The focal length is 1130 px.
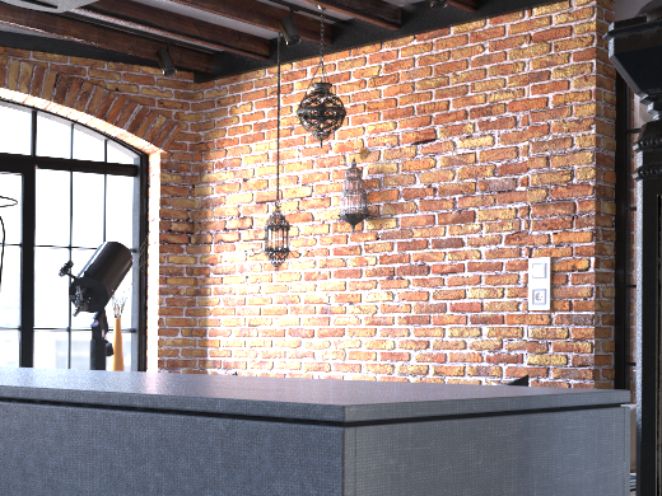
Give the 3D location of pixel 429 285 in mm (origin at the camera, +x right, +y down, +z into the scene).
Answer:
(524, 200, 5978)

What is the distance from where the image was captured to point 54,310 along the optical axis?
43.6 metres

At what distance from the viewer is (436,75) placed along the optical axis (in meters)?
6.05

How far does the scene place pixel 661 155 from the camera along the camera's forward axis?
1248 millimetres

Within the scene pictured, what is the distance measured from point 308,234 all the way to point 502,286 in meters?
1.42

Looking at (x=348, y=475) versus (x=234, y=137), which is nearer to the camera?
(x=348, y=475)

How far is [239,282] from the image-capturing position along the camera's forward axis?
7021 millimetres

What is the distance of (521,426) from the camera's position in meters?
1.40

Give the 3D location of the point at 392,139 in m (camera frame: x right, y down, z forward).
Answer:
(0.34, -0.59, 6.23)

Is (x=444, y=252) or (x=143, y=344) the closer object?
(x=444, y=252)

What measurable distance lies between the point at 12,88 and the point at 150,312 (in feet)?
5.27

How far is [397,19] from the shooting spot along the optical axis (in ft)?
20.3

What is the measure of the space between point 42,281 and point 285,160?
38.3m

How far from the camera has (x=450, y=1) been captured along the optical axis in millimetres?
5688

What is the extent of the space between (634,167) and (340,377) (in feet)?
6.70

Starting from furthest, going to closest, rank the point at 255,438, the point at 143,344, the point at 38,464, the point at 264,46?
the point at 143,344
the point at 264,46
the point at 38,464
the point at 255,438

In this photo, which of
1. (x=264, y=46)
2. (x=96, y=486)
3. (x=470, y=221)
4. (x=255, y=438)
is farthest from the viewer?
(x=264, y=46)

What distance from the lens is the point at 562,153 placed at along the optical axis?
18.0 ft

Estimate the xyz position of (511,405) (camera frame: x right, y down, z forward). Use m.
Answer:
(0.22, 0.20, 1.39)

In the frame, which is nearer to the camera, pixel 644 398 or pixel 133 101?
pixel 644 398

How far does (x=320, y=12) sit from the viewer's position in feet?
20.8

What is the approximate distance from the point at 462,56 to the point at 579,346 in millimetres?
1666

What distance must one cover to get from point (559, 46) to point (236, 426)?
4.57 meters
